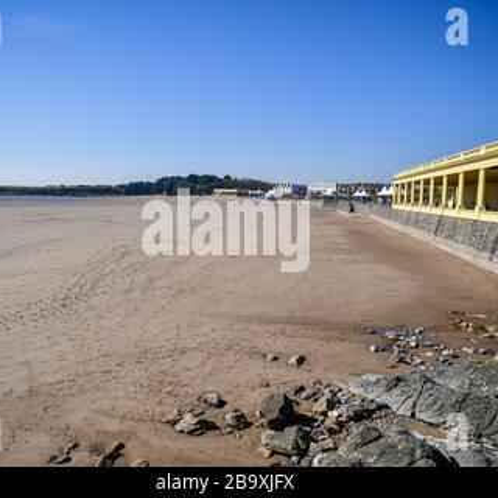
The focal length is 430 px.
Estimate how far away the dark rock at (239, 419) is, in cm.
588.7
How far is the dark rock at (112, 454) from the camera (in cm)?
515.2
